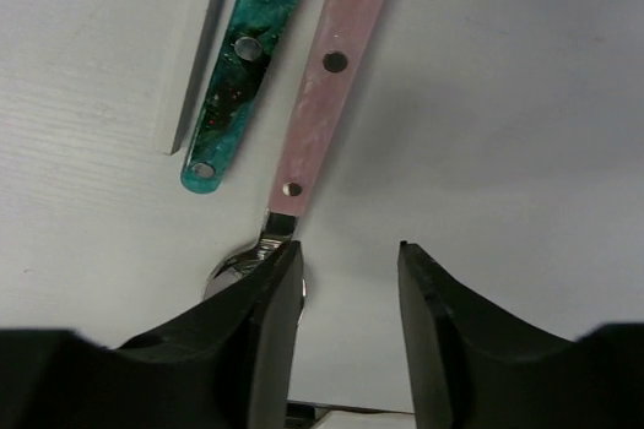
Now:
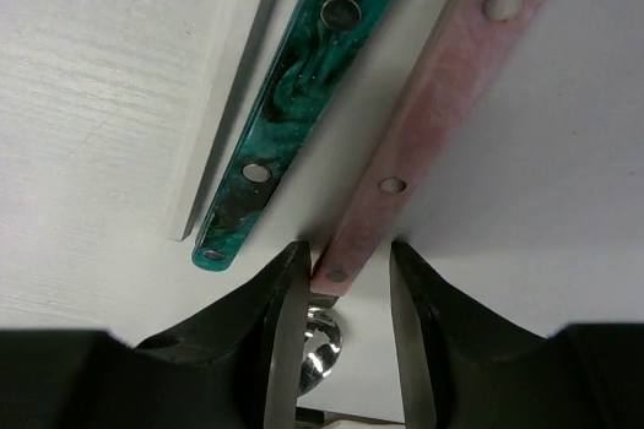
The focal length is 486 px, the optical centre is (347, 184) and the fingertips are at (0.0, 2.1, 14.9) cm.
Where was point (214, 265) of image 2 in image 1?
[204, 184]
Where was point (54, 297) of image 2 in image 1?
[32, 263]
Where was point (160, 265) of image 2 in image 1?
[147, 193]
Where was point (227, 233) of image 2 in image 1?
[218, 136]
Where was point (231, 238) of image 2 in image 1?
[221, 143]
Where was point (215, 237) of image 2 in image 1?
[205, 143]
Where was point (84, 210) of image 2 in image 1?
[70, 127]
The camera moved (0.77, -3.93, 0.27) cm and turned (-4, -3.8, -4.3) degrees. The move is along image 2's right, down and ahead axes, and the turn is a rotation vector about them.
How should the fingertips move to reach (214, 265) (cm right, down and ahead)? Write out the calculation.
In image 1: (204, 184)
Lens distortion: small
With the camera's turn undone = (204, 184) rotated by (4, 3.8, 4.3) degrees = (240, 141)
Disparity in y = 141 - 265 = -124 px
Pixels from centre = 141 - 184 = -43 px
Depth = (focal length * move down - pixels from centre * move ahead) / disparity = (486 * (-3.93) - (-43) * 0.27) / (-124) = (-1909.98 - (-11.61)) / (-124) = -1898.37 / (-124) = 15.3 cm
Right of the camera = (x - centre x) * depth / focal length = (214 - 347) * 15.3 / 486 = -4.2 cm
Down from the camera = (y - centre y) * depth / focal length = (265 - 184) * 15.3 / 486 = 2.5 cm
Offset = (right, down, depth) - fingertips = (-4.2, 2.5, 15.3) - (0.0, 2.1, 14.9) = (-4.2, 0.4, 0.4) cm
Between the fingers? maybe
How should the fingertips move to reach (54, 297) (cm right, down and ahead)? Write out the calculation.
In image 1: (32, 263)
Lens distortion: small
With the camera's turn undone = (32, 263) rotated by (4, 3.8, 4.3) degrees = (74, 205)
Disparity in y = 205 - 297 = -92 px
Pixels from centre = 205 - 184 = 21 px
Depth = (focal length * move down - pixels from centre * move ahead) / disparity = (486 * (-3.93) - 21 * 0.27) / (-92) = (-1909.98 - 5.67) / (-92) = -1915.65 / (-92) = 20.8 cm
Right of the camera ≈ -12.7 cm
Down from the camera ≈ 4.9 cm
Offset = (right, down, depth) - fingertips = (-12.7, 4.9, 20.8) - (0.0, 2.1, 14.9) = (-12.7, 2.8, 5.9) cm
Between the fingers? no
